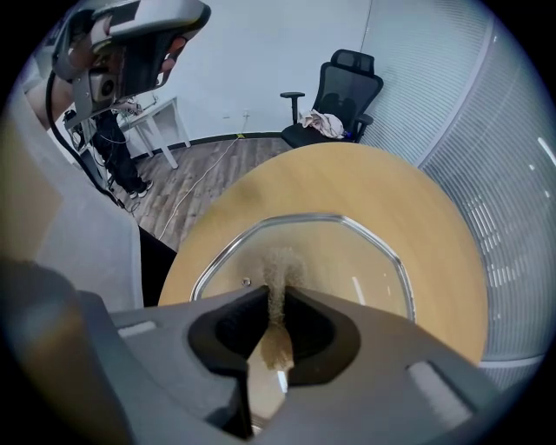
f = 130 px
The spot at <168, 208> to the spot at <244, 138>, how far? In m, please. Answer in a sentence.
The vector from the spot at <168, 208> to the spot at <244, 138> has a length of 1.35 metres.
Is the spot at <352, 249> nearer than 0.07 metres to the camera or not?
no
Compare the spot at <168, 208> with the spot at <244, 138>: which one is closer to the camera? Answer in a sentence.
Of the spot at <168, 208> and the spot at <244, 138>, nearest the camera position is the spot at <168, 208>.
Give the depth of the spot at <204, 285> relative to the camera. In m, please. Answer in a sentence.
The distance between the lens and the spot at <204, 285> is 0.14 metres.
